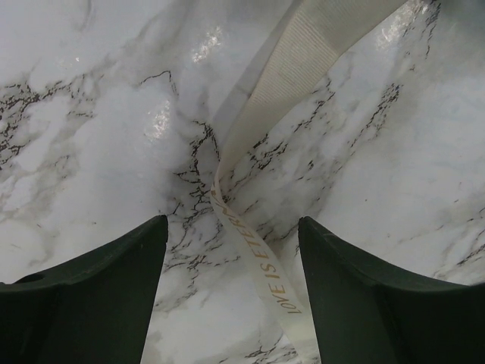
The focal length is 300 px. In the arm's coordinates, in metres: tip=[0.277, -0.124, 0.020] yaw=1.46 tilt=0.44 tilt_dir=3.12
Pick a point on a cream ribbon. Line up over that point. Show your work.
Cream ribbon: at (322, 29)
Spot straight below the gripper: (232, 217)
Offset right in the picture ≈ 0.038 m
Offset up in the picture ≈ 0.087 m
Picture right, in the arm's axes = (cos(yaw), sin(yaw)) = (cos(1.46), sin(1.46)) = (0.111, 0.994)
Picture up, in the arm's axes = (-sin(yaw), cos(yaw)) = (-0.994, 0.111)
Move = offset right × picture right + offset up × picture up = 0.038 × (0.111, 0.994) + 0.087 × (-0.994, 0.111) = (-0.082, 0.047) m
New position = tip + move = (0.277, -0.124) + (-0.082, 0.047) = (0.195, -0.077) m
Length of the move = √((-0.082)² + 0.047²) = 0.095 m
Lined up before moving (within 0.02 m)? 0.095 ≥ 0.02, so no
